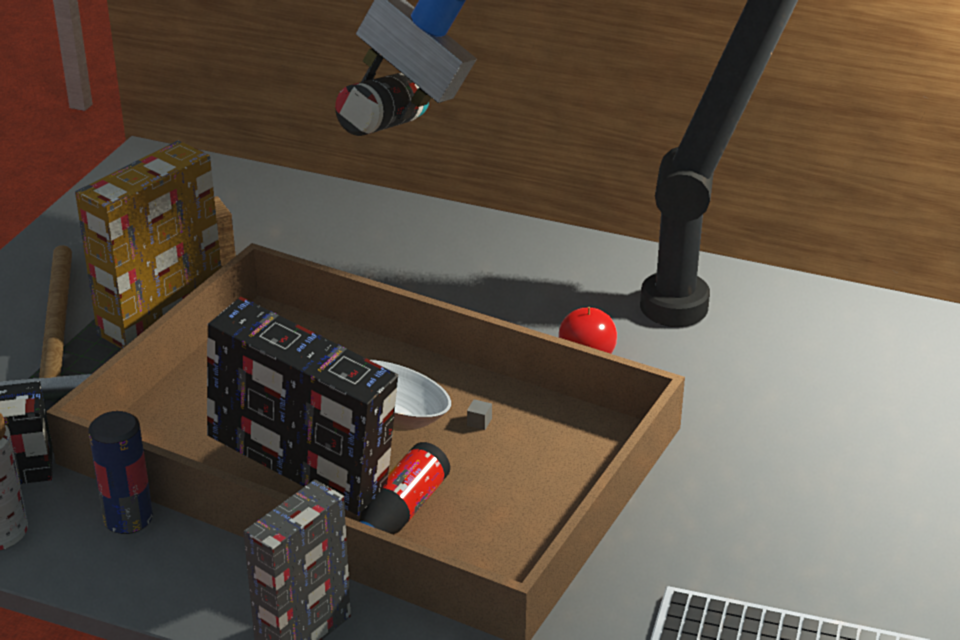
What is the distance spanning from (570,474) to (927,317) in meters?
0.57

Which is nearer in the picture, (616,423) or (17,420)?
(17,420)

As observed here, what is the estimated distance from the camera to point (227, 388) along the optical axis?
1.77 metres

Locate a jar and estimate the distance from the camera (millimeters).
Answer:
[376,104], 2004 millimeters

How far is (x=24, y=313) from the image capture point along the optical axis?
216.0cm

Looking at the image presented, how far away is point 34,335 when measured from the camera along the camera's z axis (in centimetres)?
212.0

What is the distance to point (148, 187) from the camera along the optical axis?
6.595ft

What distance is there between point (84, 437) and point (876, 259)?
1032mm

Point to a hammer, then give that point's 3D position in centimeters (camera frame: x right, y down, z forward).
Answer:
(55, 332), at (-52.5, 1.5, 208.1)

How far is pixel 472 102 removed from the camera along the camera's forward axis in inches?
90.17

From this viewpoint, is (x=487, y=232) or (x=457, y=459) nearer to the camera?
(x=457, y=459)

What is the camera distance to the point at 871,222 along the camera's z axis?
216.7cm

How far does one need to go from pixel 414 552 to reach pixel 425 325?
0.44m

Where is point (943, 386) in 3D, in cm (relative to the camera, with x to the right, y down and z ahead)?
(56.2, 8.1, 203.8)

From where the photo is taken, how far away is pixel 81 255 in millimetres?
2272

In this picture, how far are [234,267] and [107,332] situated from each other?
177 mm

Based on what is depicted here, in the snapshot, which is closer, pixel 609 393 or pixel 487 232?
pixel 609 393

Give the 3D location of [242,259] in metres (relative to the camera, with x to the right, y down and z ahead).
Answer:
(-0.301, -0.077, 2.131)

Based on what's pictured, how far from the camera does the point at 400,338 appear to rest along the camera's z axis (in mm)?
2104
